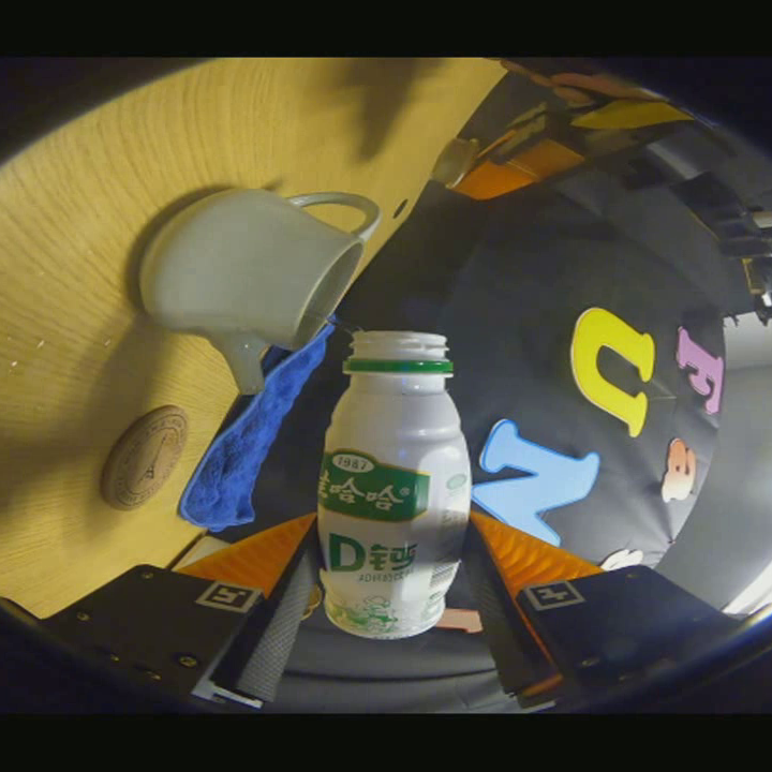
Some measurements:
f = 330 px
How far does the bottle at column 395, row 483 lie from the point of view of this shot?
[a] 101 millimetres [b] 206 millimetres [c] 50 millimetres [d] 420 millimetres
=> a
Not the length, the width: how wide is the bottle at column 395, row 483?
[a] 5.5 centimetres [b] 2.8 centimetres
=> a
